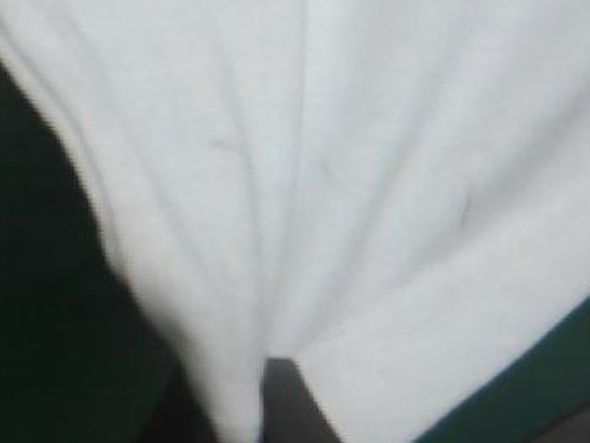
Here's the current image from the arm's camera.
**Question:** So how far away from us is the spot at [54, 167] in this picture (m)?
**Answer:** 0.206 metres

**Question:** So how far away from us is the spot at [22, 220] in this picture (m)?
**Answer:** 0.205 metres

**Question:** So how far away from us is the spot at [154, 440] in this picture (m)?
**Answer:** 0.091 metres

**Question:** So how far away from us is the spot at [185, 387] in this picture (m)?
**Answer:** 0.104 metres

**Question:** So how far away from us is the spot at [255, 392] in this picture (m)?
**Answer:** 0.105 metres

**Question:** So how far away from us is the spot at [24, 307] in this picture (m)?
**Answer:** 0.207 metres

